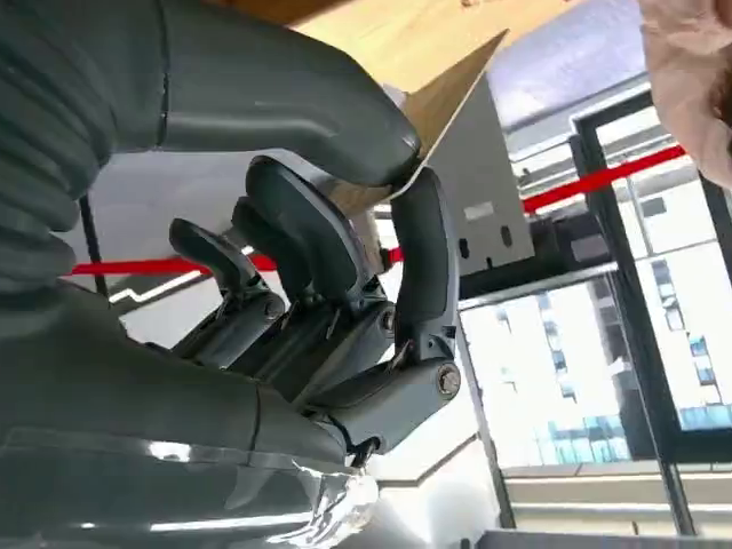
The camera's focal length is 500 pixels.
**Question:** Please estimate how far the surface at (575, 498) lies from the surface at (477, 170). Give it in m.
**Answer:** 4.053 metres

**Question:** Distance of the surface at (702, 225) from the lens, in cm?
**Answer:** 291.2 centimetres

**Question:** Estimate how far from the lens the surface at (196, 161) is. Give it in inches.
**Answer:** 103.5 inches

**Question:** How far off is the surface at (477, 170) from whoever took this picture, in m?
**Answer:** 1.102 metres

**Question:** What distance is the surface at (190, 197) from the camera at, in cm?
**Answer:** 311.9 centimetres

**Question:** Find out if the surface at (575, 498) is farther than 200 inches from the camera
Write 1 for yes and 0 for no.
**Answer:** 0

